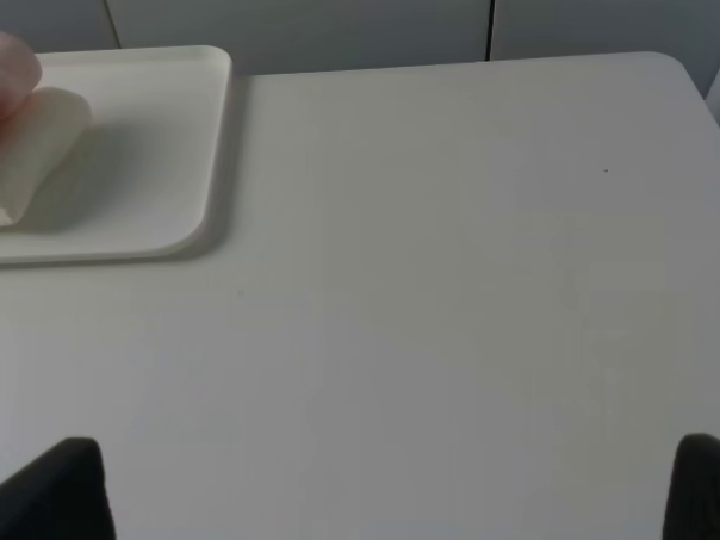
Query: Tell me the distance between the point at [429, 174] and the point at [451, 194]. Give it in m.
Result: 0.028 m or so.
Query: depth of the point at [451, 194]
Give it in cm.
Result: 53.0 cm from the camera.
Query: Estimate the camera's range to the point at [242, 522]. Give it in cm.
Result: Maybe 37.1 cm.
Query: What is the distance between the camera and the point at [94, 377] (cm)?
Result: Maybe 43.6 cm.
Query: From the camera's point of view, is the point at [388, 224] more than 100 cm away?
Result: No.
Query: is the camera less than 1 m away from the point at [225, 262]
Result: Yes.
